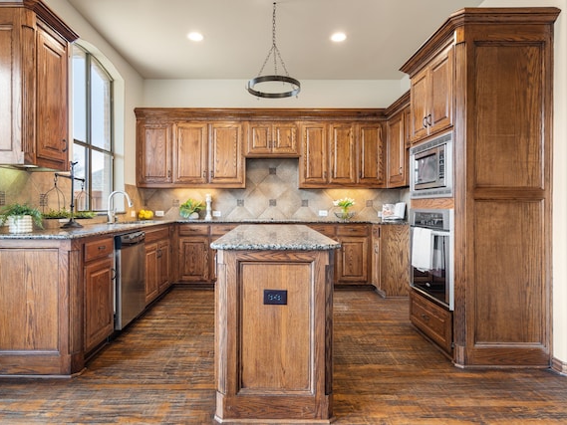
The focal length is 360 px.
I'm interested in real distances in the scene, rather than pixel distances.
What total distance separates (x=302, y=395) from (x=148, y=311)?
260 cm

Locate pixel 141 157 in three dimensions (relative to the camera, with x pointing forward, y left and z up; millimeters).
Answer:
(5256, 2110, 811)

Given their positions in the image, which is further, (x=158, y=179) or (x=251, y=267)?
(x=158, y=179)

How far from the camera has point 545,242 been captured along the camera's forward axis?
2.63m

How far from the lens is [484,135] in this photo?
8.71ft

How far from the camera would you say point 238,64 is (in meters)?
5.01

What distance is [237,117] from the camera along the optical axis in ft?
17.2

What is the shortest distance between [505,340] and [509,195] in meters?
1.05

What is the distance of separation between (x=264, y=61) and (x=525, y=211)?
366cm

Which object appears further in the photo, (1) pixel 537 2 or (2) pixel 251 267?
(1) pixel 537 2

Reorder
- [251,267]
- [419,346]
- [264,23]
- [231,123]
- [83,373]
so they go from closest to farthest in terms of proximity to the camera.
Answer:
[251,267] → [83,373] → [419,346] → [264,23] → [231,123]

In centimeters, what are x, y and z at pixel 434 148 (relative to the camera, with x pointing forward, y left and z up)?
(298, -124, 52)

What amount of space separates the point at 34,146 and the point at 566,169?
371 cm

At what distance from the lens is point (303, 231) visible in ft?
9.16

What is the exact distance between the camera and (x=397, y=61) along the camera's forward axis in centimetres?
503

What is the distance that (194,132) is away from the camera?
5.26 metres

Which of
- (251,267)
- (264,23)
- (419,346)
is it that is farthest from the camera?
(264,23)

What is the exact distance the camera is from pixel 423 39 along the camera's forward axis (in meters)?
4.39

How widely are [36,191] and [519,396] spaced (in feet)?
12.8

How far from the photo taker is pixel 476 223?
265cm

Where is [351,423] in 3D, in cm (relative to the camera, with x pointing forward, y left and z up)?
(193, -36, -113)

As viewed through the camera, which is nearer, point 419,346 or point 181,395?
point 181,395

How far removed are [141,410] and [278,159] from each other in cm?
422
